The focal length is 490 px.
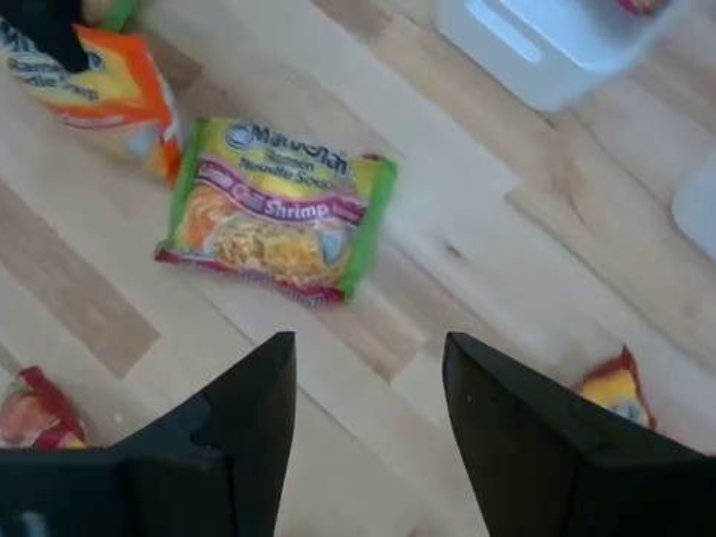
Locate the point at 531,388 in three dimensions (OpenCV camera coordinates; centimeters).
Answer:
(2.7, 1.9, 7.7)

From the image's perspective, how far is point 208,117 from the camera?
0.36 m

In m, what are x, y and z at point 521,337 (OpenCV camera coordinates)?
(0.116, 0.050, 0.352)

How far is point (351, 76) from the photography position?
369mm

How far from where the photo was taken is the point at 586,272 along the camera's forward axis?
357 mm

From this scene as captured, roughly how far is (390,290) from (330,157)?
0.10 metres

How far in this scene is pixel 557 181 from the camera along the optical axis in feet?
1.19

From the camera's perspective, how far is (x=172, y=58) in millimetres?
368

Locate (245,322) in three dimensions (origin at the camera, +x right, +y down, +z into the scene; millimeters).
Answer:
(-84, 40, 350)

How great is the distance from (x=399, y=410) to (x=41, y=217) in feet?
1.01

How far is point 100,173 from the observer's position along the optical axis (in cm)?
35.8

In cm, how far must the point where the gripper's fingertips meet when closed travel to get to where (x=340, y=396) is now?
24.8

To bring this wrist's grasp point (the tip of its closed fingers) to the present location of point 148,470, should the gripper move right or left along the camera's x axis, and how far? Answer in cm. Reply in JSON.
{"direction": "left", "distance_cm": 2.0}

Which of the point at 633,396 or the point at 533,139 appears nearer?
the point at 633,396

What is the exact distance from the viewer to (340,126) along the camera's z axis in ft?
1.20

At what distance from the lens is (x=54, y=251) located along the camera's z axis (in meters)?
0.35

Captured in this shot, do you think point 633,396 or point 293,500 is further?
point 293,500

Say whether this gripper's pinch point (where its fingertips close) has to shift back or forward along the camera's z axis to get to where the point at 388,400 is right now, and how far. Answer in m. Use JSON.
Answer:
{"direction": "forward", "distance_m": 0.237}

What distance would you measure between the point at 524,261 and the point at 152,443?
1.095ft

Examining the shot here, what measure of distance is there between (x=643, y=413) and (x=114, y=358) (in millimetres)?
357

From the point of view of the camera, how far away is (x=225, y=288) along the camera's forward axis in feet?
1.15

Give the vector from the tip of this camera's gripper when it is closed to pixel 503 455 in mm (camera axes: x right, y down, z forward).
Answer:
(20, 10, -32)

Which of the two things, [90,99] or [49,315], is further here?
[49,315]

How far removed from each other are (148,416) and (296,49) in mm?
300

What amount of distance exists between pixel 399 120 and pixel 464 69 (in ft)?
0.21
